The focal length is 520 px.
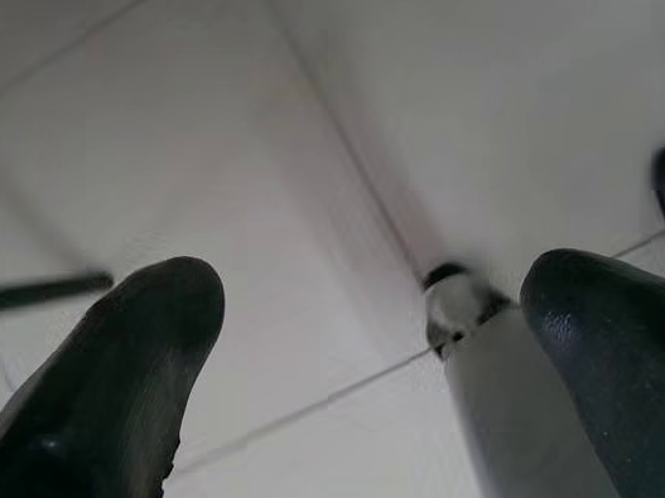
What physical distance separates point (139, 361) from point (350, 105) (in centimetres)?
58.3

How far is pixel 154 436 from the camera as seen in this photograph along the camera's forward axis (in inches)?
2.77

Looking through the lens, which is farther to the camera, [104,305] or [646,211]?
[646,211]

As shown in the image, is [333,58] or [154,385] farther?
[333,58]

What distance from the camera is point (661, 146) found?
1.921 feet

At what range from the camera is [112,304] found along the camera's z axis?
0.250 feet

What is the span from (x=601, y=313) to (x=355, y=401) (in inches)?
23.69

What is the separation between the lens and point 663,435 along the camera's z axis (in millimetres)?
64

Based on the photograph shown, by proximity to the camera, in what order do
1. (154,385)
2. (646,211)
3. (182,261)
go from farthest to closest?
1. (646,211)
2. (182,261)
3. (154,385)

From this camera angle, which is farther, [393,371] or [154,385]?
[393,371]

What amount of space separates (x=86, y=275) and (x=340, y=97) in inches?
15.71

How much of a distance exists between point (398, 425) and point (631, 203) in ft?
1.26

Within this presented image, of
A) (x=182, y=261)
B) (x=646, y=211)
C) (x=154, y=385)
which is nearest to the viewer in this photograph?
(x=154, y=385)

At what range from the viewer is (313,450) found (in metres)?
0.66

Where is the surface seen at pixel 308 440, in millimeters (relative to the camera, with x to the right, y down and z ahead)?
(-30, 247, 662)

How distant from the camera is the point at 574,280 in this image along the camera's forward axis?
0.09 m

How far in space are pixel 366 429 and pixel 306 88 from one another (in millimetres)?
429

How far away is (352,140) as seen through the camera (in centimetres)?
62.0

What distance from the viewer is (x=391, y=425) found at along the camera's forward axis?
64.7 centimetres

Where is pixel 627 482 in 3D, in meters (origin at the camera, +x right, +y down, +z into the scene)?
(0.042, 0.033, 0.072)

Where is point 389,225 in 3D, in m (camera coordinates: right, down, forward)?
(0.069, -0.029, 0.620)

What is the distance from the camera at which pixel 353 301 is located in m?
0.63

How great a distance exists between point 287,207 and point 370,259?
4.71 inches
